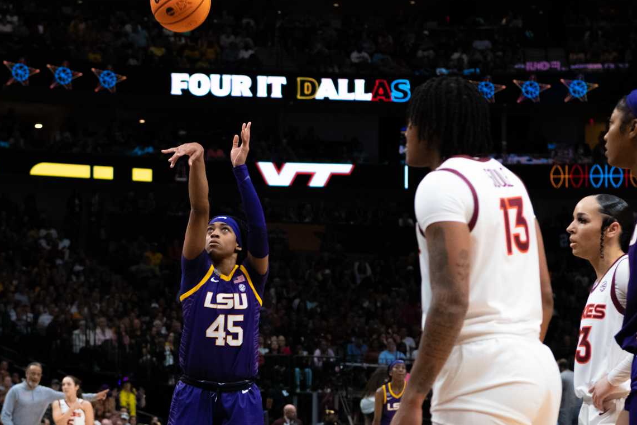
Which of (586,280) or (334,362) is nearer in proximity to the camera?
(334,362)

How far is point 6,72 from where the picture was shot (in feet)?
127

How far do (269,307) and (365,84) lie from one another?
350 inches

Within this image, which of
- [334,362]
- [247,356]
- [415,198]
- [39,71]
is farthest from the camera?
[39,71]

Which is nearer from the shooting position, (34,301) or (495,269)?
(495,269)

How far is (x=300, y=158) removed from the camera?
4208 cm

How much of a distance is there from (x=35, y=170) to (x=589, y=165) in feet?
54.4

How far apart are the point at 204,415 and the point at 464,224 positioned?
3562 millimetres

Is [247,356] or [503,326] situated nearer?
[503,326]

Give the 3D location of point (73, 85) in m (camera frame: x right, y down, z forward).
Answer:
(-7.32, -3.80, 39.50)

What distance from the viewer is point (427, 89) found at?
4958 mm

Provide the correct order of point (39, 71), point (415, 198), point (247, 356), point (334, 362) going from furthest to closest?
point (39, 71)
point (334, 362)
point (247, 356)
point (415, 198)

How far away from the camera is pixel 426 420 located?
2771 centimetres

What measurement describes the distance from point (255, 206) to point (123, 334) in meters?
24.2

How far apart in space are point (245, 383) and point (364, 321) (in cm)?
2973

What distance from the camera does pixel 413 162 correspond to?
4991 millimetres

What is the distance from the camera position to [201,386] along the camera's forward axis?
306 inches

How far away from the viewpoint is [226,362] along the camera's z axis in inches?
305

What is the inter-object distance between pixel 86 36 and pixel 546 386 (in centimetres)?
3838

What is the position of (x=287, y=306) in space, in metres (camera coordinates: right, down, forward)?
(-0.88, 2.67, 37.60)

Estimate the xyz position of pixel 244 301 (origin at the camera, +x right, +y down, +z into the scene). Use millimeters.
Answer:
(-436, 525, 7800)

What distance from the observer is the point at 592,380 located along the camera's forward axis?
22.0 feet

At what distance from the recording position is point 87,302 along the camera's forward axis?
33.9 meters
